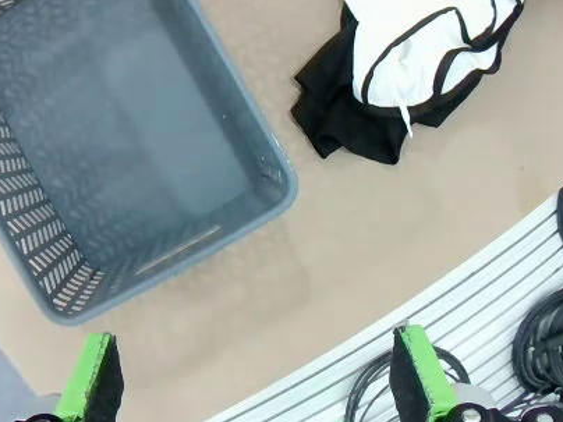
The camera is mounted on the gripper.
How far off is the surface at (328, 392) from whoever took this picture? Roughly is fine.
69 centimeters
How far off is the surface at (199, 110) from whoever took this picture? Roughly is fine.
47 centimeters
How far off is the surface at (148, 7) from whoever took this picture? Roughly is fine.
45 centimeters
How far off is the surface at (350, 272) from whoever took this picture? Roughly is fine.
52 centimeters
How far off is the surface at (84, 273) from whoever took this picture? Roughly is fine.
45 centimeters
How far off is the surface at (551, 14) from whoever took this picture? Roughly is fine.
51 centimeters
